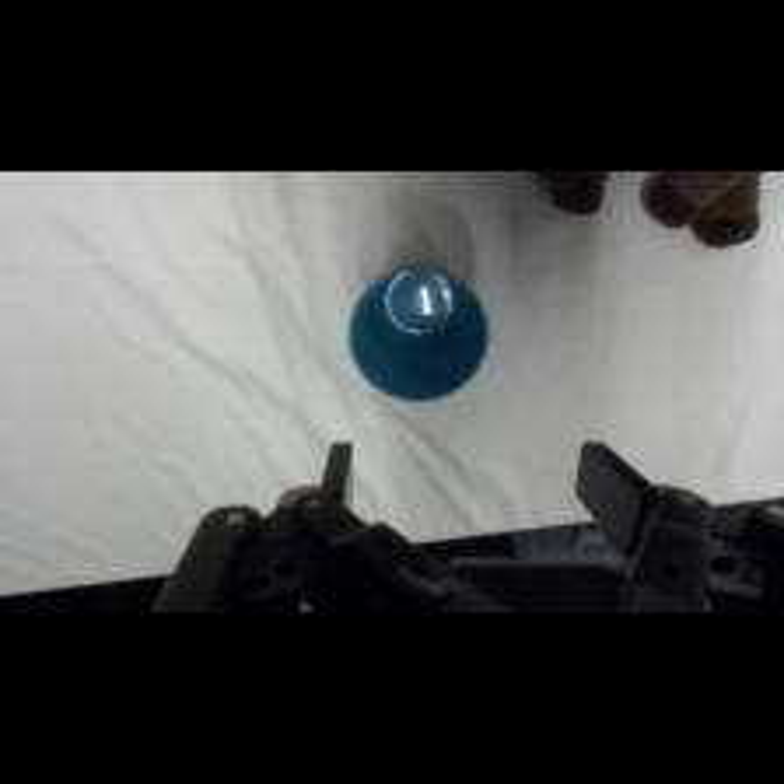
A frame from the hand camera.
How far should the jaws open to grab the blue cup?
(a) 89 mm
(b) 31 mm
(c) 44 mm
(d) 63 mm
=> a
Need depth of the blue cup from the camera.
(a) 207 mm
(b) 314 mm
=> b
